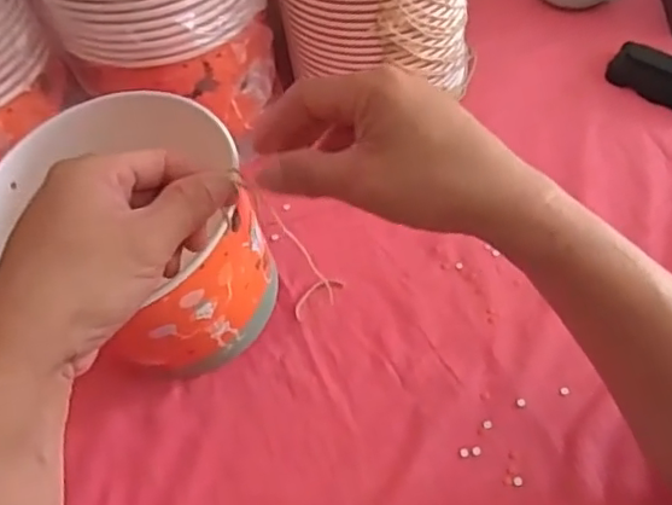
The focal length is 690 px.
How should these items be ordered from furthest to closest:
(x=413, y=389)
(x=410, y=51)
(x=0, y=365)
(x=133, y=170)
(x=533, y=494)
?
1. (x=410, y=51)
2. (x=413, y=389)
3. (x=533, y=494)
4. (x=133, y=170)
5. (x=0, y=365)

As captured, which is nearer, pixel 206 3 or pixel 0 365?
pixel 0 365

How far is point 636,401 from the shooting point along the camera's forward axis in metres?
0.36

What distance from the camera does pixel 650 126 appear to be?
0.60m

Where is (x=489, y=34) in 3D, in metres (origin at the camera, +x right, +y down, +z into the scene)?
(0.162, -0.226, 0.699)

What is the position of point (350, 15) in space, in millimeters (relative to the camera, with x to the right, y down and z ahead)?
(15, -190, 552)

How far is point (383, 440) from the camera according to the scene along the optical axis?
466mm

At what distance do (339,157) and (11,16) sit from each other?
275 mm

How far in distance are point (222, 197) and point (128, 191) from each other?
0.05 metres

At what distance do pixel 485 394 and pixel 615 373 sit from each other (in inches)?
5.15

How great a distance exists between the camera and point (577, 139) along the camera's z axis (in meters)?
0.60

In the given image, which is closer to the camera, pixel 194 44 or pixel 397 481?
pixel 397 481

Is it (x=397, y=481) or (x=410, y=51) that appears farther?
(x=410, y=51)

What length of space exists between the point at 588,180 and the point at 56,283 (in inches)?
16.94

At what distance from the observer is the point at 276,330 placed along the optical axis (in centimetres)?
52.4

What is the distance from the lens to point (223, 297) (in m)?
0.44

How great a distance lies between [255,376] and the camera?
0.50 meters

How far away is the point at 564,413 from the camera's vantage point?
459mm

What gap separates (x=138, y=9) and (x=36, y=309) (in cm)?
24.9

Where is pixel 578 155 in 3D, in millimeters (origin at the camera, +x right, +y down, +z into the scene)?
(216, -86, 588)

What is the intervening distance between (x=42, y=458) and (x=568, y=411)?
0.32 metres

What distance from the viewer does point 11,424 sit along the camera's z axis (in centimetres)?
30.9

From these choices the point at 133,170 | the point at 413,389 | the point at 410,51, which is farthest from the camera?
the point at 410,51
